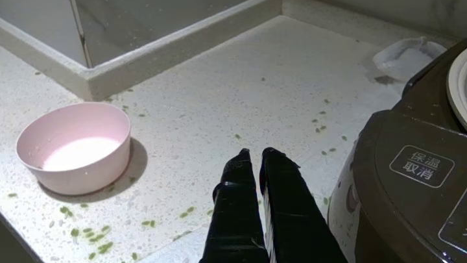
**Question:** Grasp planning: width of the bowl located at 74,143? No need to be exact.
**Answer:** 12 centimetres

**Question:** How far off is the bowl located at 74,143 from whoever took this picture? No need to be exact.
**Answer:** 51 centimetres

